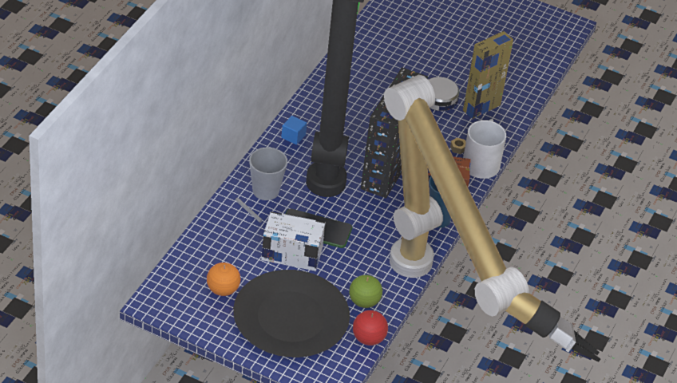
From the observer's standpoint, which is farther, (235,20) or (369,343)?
(235,20)

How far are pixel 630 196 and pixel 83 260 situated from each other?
6.079ft

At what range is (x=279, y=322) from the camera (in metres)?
3.94

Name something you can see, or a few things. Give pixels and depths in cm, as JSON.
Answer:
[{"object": "cup", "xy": [267, 171], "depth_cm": 421.4}]

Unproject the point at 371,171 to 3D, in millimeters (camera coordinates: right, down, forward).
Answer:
(71, -44, 4192)

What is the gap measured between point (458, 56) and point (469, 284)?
2.546 ft

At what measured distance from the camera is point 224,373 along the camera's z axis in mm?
4833

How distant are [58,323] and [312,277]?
56.4 cm

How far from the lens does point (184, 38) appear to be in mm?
4191

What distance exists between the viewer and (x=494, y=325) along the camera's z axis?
502.2 centimetres

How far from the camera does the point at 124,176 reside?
417.6cm

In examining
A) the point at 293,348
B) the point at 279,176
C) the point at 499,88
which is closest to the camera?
the point at 293,348

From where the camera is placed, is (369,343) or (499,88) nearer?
(369,343)

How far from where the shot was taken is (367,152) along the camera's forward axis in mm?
4161

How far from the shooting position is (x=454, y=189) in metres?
3.72

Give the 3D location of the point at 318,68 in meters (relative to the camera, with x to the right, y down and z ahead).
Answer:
(-0.047, -0.285, 4.512)

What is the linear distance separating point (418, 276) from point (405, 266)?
0.04 meters

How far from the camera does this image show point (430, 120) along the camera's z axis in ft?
12.47
